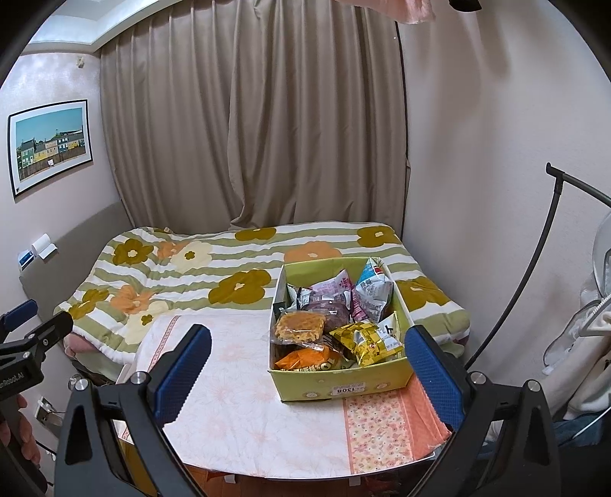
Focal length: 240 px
| the waffle pack at column 300, row 324 distance to camera | 0.39 m |
| the waffle pack at column 300, row 324 → the flowered striped quilt at column 228, row 275 length | 0.82 m |
| the yellow packet at column 367, row 340 vs the flowered striped quilt at column 228, row 275 nearer camera | the yellow packet |
| extra camera distance the blue-white bag at column 372, row 288 compared to the green cardboard box at column 343, row 384 | 0.12 m |
| Euclidean the orange packet at column 305, row 358–the yellow packet at column 367, row 340 | 0.10 m |
| 3D dist the green cardboard box at column 343, row 384 to the cloth-covered table at column 248, row 401 | 0.20 m |
| further back: the cloth-covered table at column 248, row 401 or the point at column 165, row 363 | the cloth-covered table at column 248, row 401 |
